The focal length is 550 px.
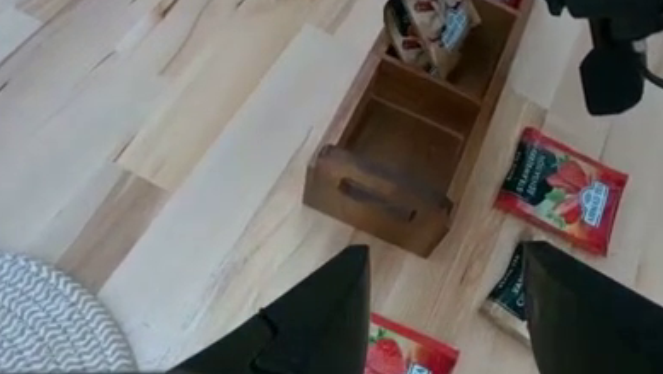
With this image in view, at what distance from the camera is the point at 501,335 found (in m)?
0.298

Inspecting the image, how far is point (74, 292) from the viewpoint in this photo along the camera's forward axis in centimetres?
28.4

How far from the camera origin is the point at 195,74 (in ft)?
1.157

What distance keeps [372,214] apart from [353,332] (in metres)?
0.210

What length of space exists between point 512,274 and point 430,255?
0.161 ft

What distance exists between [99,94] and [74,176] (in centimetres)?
5.4

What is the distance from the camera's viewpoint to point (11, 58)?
345 millimetres

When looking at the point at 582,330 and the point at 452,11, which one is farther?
the point at 452,11

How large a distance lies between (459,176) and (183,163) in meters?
0.156

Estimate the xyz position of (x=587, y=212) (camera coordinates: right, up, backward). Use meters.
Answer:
(0.160, -0.016, -0.330)

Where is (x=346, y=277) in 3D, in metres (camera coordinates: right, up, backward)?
(0.003, -0.014, -0.089)

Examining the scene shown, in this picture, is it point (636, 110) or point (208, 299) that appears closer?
point (208, 299)

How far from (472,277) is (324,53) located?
17.4 centimetres

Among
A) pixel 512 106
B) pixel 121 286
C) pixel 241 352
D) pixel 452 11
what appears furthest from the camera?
pixel 512 106

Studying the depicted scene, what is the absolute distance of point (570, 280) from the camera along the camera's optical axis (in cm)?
8.2

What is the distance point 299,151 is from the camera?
33.6 cm

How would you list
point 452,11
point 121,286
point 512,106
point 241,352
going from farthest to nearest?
point 512,106
point 452,11
point 121,286
point 241,352

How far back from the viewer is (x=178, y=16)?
1.216ft

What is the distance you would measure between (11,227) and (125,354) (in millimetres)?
92

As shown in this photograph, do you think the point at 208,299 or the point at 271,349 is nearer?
the point at 271,349

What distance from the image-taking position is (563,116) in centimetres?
36.5

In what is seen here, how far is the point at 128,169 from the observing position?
0.322m

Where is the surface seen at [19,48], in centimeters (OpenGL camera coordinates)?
(-18.3, 8.2, -34.9)
